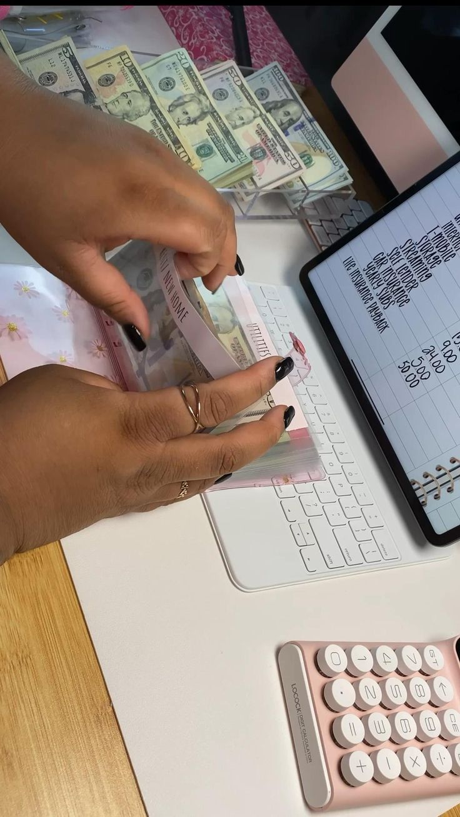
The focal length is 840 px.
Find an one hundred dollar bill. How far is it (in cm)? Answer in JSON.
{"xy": [299, 129], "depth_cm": 85.1}
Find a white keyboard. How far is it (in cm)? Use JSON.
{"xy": [337, 498], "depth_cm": 68.3}
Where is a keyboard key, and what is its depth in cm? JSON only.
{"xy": [327, 543], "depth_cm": 65.4}
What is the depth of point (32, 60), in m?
0.741
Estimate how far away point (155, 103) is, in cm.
76.0
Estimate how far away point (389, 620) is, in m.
0.651
